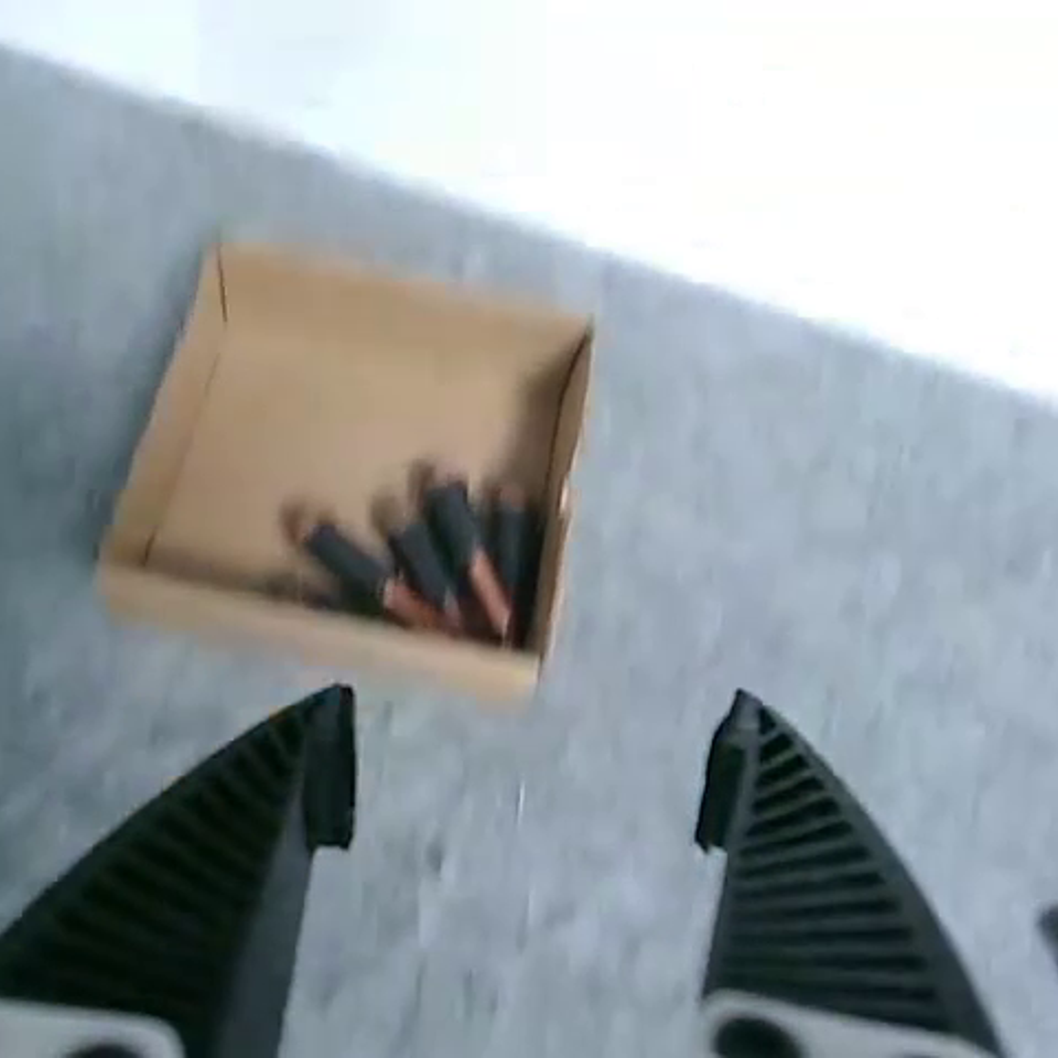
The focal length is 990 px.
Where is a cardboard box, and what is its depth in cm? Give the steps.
Position in the image: (318, 375)
Endpoints: (312, 660), (398, 278)
Size in the image = √((398 − 312)² + (660 − 278)²) = 392 px
Real size ≈ 15.1 cm
Distance from the camera = focal length × real size ÷ size in the image = 990 × 15.1 ÷ 392 = 38.1 cm
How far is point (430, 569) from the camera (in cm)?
37.1
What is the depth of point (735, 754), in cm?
11.3
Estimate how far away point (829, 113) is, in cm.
37.1
